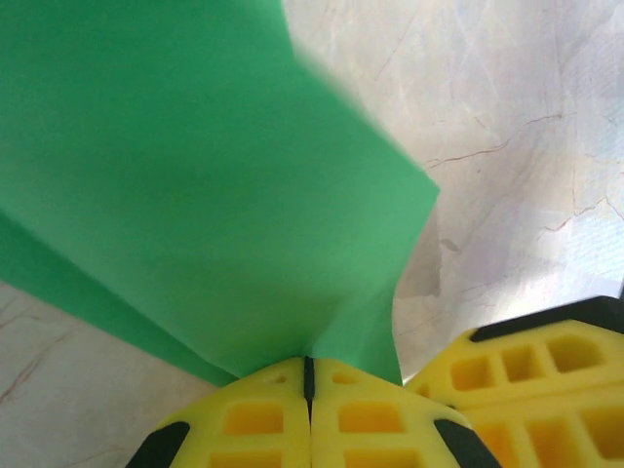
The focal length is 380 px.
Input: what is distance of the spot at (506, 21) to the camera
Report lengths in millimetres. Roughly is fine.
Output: 106 millimeters
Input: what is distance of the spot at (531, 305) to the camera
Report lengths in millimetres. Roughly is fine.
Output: 175 millimeters
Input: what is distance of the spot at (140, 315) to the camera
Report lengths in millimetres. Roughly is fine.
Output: 67 millimeters
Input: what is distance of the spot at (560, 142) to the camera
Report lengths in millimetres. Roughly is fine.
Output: 146 millimeters
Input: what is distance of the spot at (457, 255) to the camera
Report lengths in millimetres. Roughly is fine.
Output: 125 millimeters
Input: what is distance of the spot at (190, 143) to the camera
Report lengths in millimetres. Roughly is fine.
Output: 62 millimeters
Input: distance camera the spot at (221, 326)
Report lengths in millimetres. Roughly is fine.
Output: 77 millimeters
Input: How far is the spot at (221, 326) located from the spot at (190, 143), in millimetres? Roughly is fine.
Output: 36 millimeters
